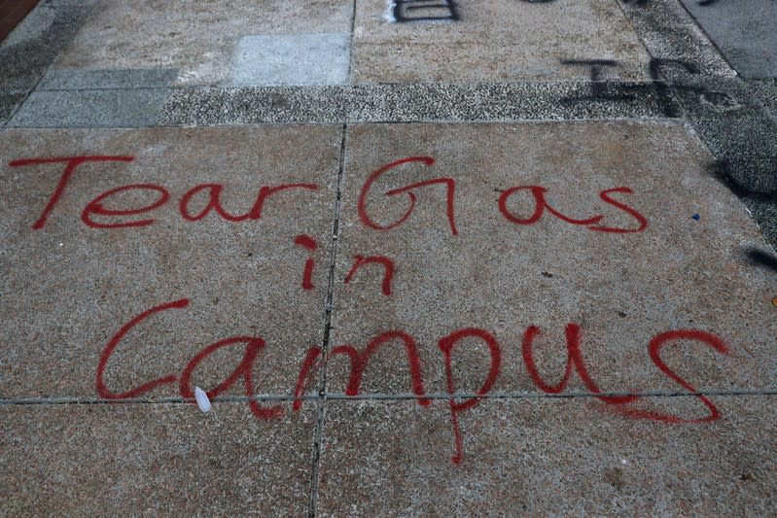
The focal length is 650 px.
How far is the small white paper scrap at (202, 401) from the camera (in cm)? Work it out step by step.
Edges: (196, 387), (207, 412)
Physical span ≈ 11.5 cm
Span in pixels = √((207 − 196)² + (412 − 387)²) = 27 px
Distance from the camera = focal length × physical span ÷ span in pixels = 650 × 11.5 ÷ 27 = 276.9 cm
